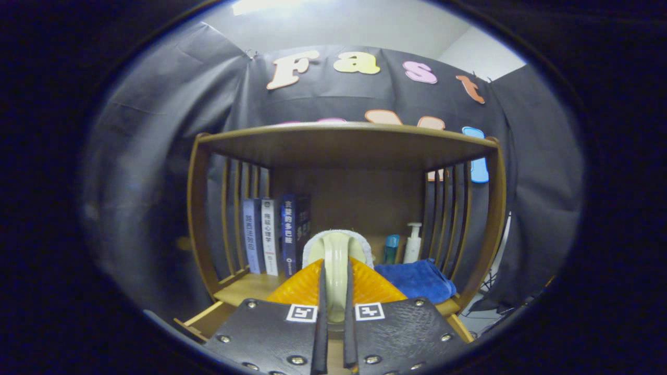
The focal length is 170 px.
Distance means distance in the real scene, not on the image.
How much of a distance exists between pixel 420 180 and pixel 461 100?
1.987ft

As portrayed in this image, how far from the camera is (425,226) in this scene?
1.596 feet

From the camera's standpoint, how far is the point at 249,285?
0.331 meters

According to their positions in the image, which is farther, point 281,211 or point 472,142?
point 281,211

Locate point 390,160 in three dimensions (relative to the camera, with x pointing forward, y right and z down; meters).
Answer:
(0.402, 0.131, -0.097)

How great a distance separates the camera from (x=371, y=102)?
586 millimetres

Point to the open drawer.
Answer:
(201, 323)

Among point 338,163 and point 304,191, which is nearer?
point 338,163

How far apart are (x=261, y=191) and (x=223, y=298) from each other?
41.1cm

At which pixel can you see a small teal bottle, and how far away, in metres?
(390, 249), 0.447 metres

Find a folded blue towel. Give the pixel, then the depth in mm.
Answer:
(417,278), 319 mm

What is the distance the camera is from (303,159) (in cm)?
42.4

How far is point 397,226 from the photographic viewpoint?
1.776ft

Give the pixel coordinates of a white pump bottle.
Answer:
(413, 243)

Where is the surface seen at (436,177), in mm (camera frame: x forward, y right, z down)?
(437, 288, -57)

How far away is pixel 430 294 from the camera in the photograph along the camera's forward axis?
0.249 metres

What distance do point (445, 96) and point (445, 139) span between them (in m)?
0.659

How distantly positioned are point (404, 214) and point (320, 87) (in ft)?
2.222

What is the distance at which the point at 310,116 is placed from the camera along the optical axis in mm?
604

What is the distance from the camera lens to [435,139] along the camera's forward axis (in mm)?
228

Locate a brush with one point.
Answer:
(336,260)

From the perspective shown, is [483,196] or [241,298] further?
[483,196]

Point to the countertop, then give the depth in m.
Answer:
(250,286), 0.327 m
